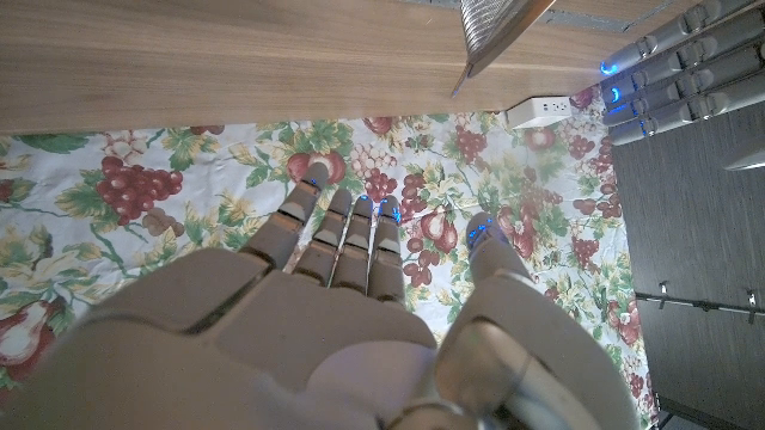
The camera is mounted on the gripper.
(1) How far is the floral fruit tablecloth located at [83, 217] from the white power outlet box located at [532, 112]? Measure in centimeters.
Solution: 80.6
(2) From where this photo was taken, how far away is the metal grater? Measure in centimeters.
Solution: 16.8
